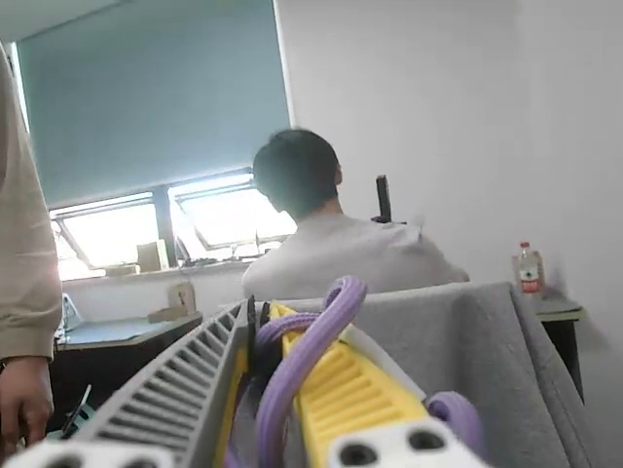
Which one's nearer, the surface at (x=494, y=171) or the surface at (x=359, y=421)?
surface at (x=359, y=421)
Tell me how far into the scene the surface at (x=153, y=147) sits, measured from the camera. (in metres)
2.32
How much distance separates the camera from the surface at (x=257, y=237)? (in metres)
2.41
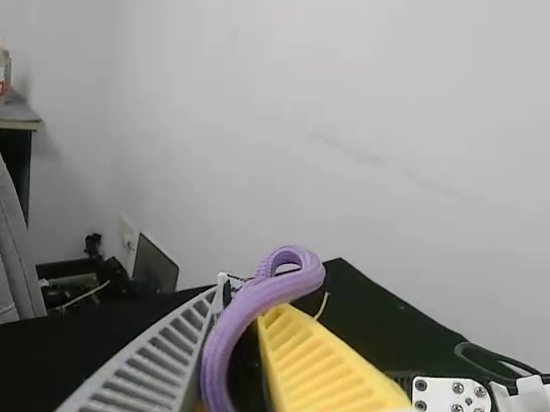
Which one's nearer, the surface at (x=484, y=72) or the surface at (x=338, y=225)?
surface at (x=484, y=72)
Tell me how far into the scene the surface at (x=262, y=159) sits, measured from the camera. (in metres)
1.20
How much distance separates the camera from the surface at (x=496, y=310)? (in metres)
0.76
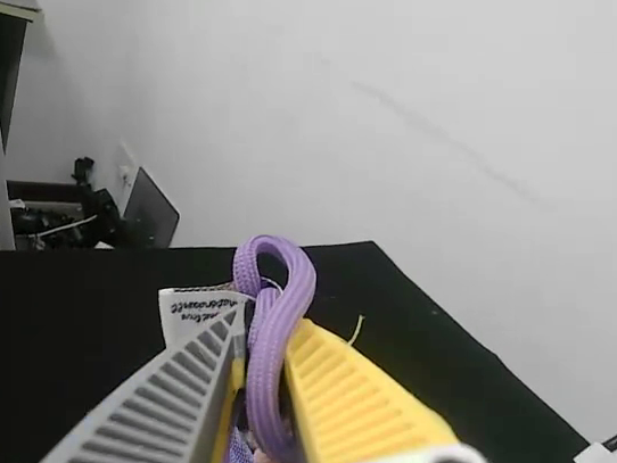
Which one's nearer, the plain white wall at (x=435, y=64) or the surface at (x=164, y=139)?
plain white wall at (x=435, y=64)
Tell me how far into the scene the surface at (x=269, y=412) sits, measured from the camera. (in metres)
0.11
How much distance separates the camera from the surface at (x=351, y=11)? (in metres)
0.90
